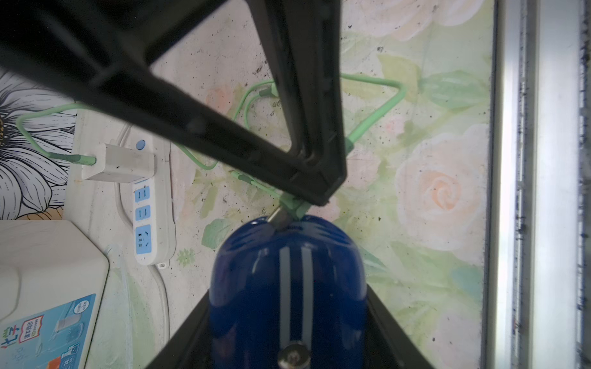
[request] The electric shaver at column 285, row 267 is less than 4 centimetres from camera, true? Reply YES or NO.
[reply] NO
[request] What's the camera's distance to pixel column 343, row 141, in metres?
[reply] 0.065 metres
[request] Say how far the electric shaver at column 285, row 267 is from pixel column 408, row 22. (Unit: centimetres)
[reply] 22.8 centimetres
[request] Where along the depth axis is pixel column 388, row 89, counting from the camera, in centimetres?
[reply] 19.5 centimetres
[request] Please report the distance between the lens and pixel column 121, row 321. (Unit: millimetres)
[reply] 345 millimetres
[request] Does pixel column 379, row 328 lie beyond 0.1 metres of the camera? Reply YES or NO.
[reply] NO
